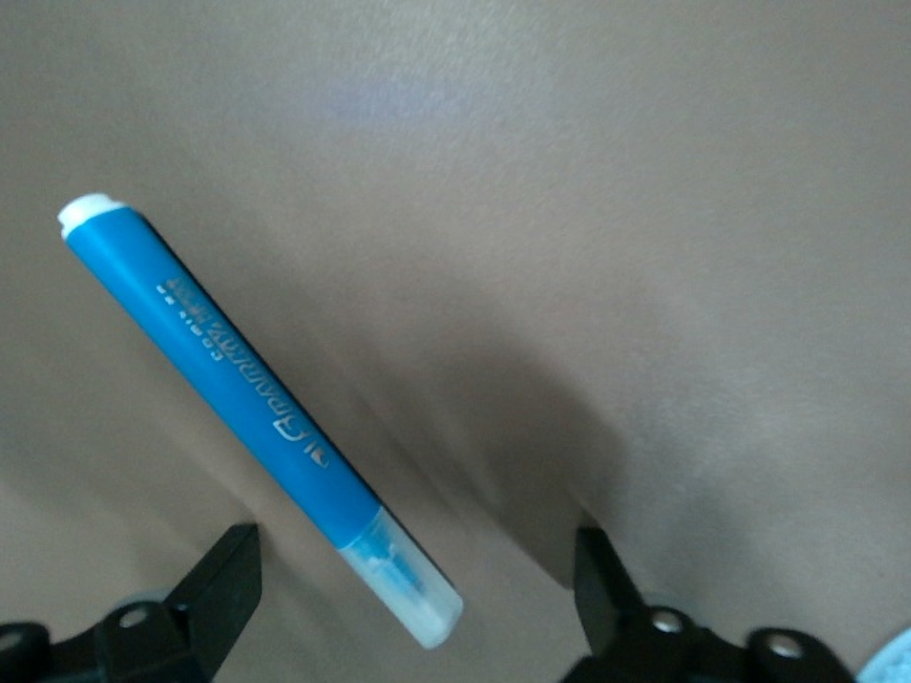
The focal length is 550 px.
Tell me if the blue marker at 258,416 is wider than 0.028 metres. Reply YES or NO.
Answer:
NO.
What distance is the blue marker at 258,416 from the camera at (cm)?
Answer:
The camera is separated from the blue marker at 258,416 by 12.7 centimetres.
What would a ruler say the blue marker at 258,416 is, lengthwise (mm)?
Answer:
The maximum extent of the blue marker at 258,416 is roughly 133 millimetres.
